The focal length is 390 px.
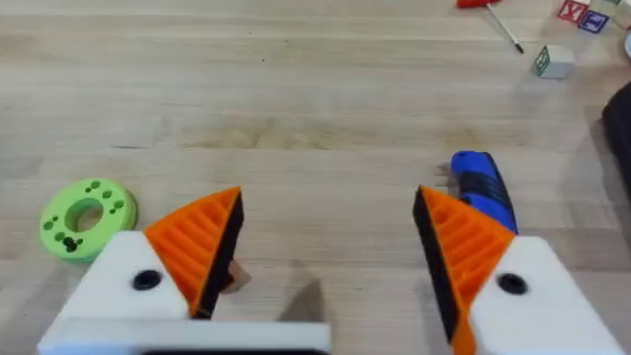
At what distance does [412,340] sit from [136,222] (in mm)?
301

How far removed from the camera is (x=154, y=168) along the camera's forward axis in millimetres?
450

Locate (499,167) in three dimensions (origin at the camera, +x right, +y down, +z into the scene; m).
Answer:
(0.208, -0.011, 0.444)

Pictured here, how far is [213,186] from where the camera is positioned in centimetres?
43.8

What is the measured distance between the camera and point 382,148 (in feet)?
1.50

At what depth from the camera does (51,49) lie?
21.52 inches

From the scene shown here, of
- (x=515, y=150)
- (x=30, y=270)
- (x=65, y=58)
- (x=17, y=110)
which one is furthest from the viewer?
(x=65, y=58)

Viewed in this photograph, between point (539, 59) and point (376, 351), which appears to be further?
point (539, 59)

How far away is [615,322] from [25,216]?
0.60m

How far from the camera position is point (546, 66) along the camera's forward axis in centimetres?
49.0

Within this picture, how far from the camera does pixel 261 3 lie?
0.58 metres

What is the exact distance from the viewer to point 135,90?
0.51m

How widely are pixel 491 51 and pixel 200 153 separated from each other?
405mm

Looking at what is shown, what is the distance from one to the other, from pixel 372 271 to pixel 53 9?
0.60 m

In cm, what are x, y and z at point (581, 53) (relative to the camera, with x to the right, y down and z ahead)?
(35.8, -16.7, 52.6)

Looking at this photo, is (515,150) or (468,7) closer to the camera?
(515,150)

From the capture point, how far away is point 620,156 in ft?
1.42

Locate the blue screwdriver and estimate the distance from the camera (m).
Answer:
[481,188], 0.391 m
